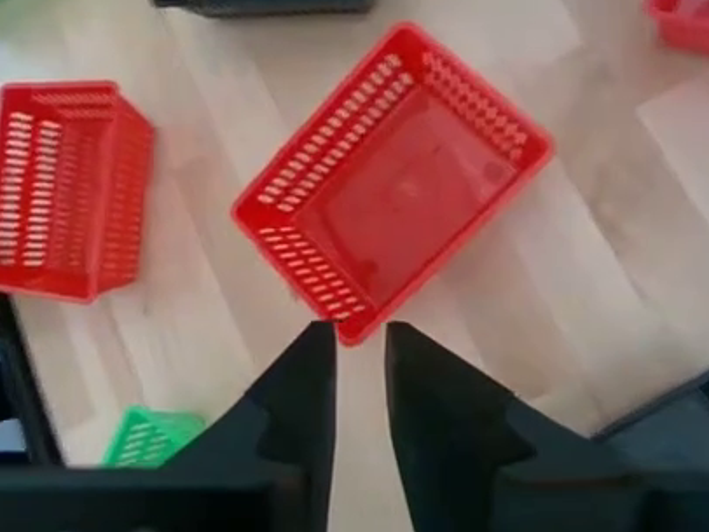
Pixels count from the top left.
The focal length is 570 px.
Laterally, the red basket at (393,194) lies away from the gripper tips by 45 mm to the right.
The camera is separated from the red basket at (393,194) by 367 mm.
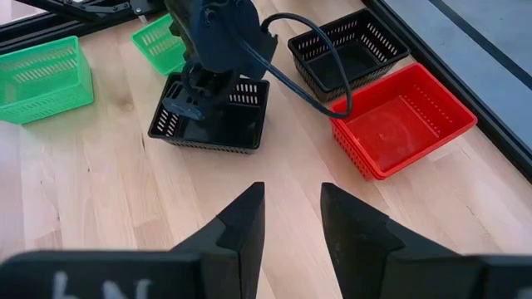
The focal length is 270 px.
Laterally, the black basket at (237,124) lies away from the gripper tips by 54 mm to the left.
The camera is separated from the black basket at (237,124) by 428 mm.
